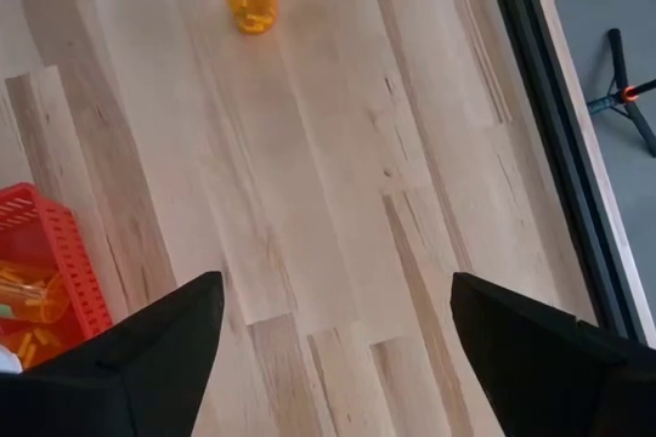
**Question:** Assuming the translucent orange pill bottle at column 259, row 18 stays put, should the basket at column 13, row 225 be carried down or up in the picture to reach it?
**Answer:** Up

**Question:** Which way across the photo must the basket at column 13, row 225 be dragged so that it reaches the translucent orange pill bottle? Answer right or left.
**Answer:** Right

